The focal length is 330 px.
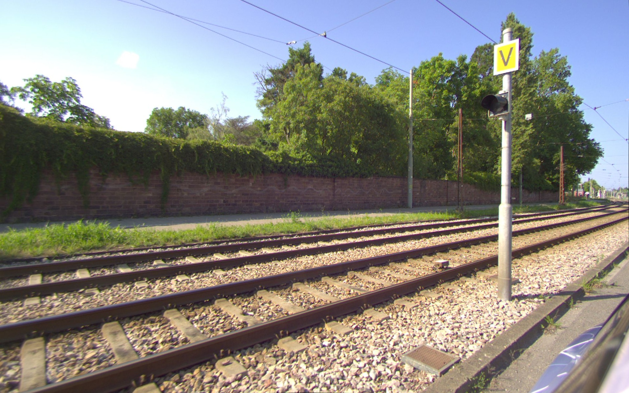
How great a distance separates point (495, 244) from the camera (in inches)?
384

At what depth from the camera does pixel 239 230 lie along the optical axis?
9962 mm

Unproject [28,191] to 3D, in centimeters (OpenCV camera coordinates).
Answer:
(-924, -3, 1068)

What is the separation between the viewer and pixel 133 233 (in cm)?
846

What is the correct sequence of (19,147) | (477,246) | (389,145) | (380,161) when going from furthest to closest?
(380,161)
(389,145)
(19,147)
(477,246)

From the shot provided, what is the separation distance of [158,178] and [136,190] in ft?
3.12

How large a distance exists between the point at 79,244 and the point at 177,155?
689 centimetres

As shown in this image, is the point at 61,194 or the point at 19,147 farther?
the point at 61,194

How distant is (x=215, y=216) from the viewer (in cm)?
1473

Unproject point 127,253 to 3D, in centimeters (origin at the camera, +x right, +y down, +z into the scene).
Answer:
(-420, 135, 745)

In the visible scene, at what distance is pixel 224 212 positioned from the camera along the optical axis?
15.4m

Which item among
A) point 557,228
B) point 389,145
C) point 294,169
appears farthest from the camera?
point 389,145

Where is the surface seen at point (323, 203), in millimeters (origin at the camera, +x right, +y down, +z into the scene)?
(806, 606, 19660)

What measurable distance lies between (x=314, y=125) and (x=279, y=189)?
3.98 metres

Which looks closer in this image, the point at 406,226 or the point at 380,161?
the point at 406,226

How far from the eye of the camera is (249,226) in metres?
10.6

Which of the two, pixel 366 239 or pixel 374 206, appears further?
pixel 374 206

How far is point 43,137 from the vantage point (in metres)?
10.8

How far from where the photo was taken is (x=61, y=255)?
6758 millimetres

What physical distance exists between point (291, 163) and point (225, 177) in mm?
3773

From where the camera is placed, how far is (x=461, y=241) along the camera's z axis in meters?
9.20

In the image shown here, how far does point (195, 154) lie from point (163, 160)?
1.33 metres

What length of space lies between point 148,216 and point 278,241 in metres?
7.23
